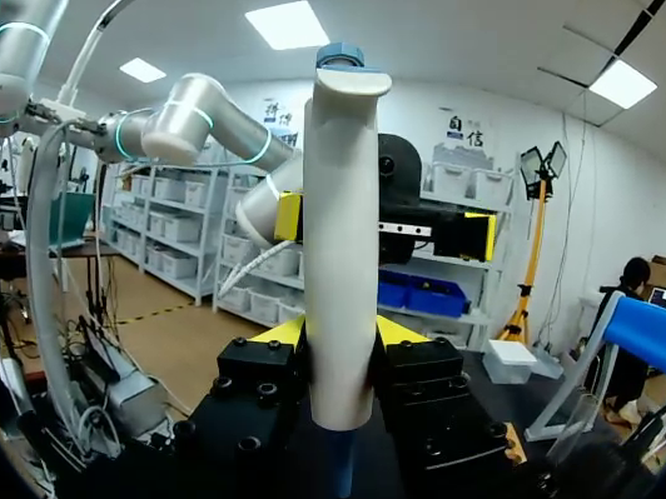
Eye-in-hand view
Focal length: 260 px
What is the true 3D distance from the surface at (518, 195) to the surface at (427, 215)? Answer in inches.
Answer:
94.3
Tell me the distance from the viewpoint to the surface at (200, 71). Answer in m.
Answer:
2.512
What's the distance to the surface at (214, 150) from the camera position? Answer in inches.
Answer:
88.4
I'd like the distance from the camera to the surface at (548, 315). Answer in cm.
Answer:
186.0
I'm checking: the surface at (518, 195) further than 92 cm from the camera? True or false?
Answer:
True
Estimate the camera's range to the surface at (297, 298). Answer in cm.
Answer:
225.1
